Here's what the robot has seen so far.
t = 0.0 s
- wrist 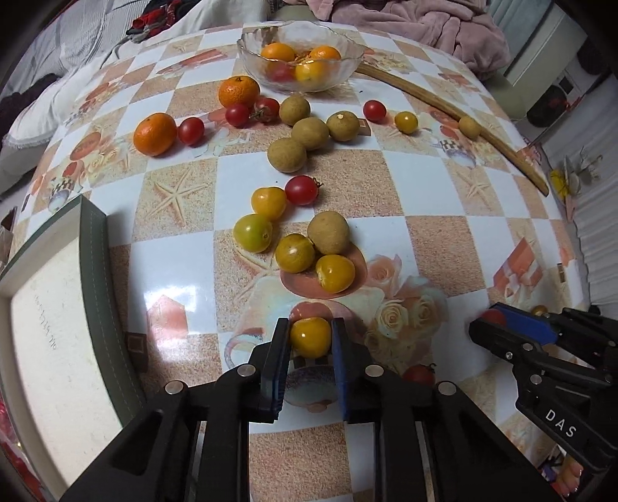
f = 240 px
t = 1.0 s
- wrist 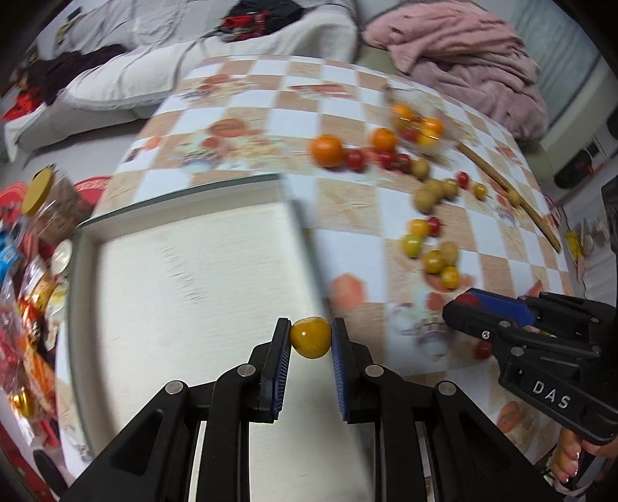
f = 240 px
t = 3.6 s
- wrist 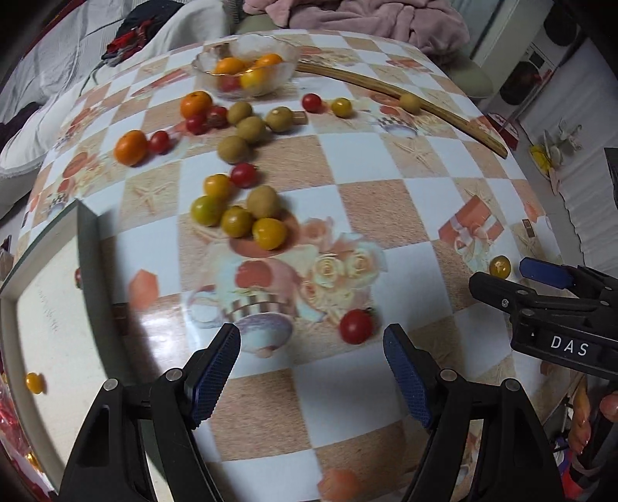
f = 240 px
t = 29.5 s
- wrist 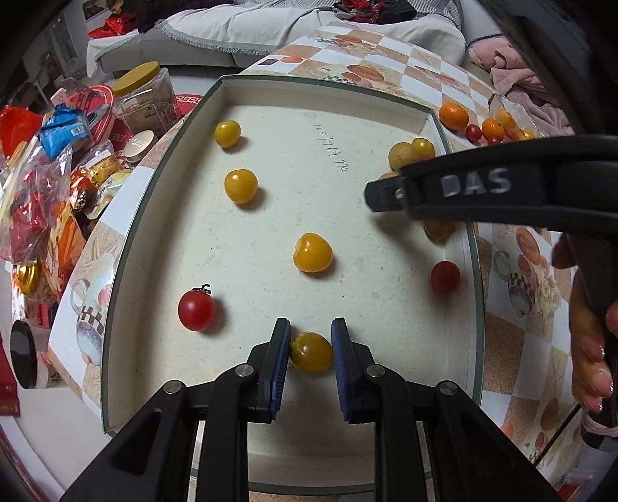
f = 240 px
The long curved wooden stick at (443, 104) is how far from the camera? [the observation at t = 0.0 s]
around 210 millimetres
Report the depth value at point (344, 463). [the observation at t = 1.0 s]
around 137 millimetres
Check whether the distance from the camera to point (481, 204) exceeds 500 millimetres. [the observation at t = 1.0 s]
no
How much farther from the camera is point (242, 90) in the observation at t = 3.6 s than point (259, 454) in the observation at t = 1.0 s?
65 millimetres
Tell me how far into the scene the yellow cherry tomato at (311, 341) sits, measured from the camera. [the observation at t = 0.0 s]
around 107 millimetres
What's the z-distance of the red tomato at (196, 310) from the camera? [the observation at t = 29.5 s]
around 109 millimetres
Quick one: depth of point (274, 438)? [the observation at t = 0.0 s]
around 111 millimetres
